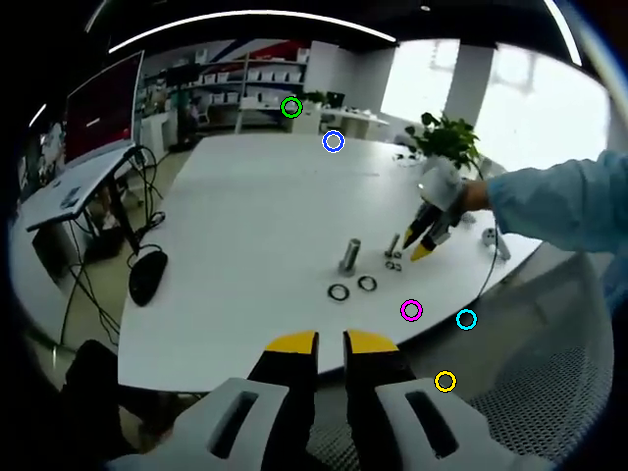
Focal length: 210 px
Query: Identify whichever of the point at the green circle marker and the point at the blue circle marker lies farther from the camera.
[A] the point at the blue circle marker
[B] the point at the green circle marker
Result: B
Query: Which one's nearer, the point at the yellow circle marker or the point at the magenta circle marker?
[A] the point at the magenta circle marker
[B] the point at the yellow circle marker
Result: B
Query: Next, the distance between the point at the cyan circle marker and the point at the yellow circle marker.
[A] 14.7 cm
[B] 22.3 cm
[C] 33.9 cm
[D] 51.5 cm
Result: A
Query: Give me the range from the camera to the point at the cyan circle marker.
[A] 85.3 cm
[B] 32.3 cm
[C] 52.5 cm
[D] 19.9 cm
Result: B
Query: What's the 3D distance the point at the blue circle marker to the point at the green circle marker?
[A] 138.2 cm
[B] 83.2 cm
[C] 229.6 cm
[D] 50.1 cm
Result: C
